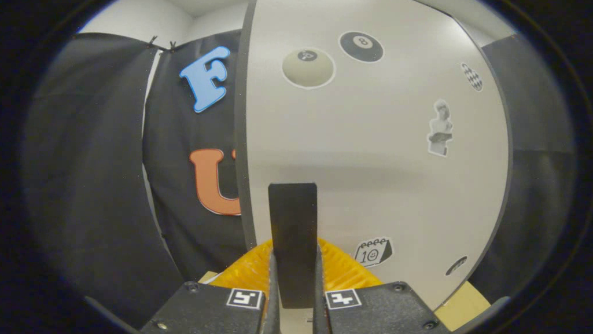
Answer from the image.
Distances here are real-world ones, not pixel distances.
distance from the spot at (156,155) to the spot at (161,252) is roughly 21.7 in
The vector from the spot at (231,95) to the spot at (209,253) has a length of 31.0 in.
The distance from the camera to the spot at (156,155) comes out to 26.2 in.
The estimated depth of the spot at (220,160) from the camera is 26.2 in.
